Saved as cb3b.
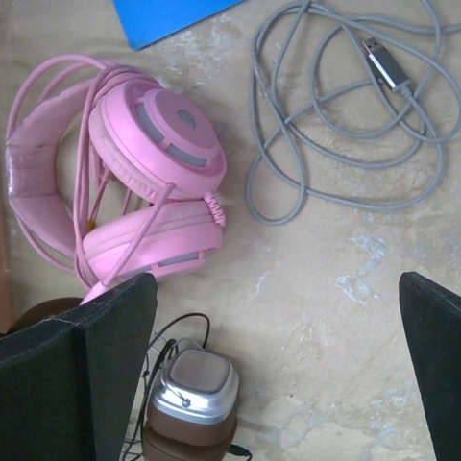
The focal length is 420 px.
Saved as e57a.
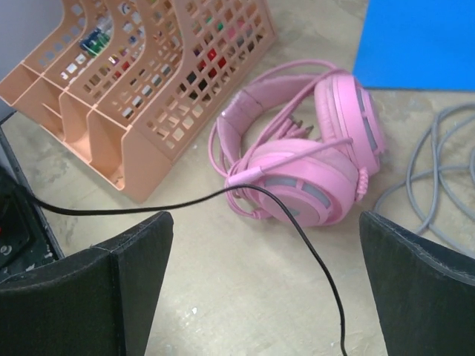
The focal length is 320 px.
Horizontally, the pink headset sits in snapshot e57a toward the right.
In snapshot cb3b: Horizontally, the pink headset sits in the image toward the left.
